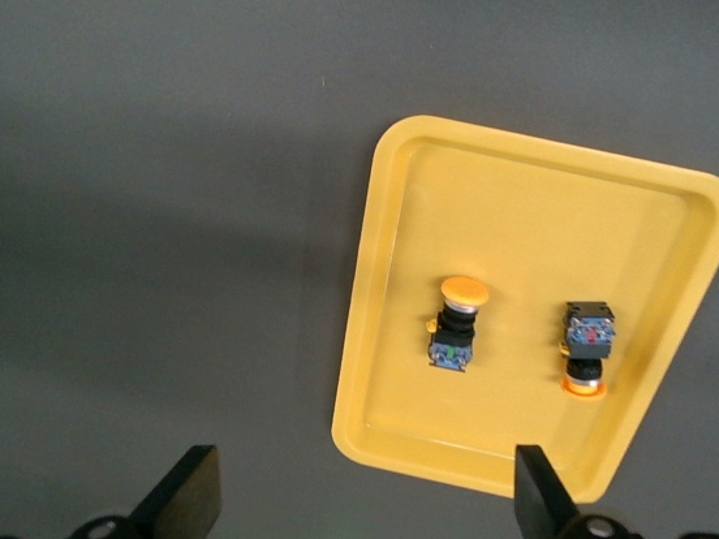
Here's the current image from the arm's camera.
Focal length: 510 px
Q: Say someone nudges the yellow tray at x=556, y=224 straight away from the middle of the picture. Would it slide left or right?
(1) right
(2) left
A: 1
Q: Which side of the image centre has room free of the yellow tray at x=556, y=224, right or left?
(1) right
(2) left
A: 2
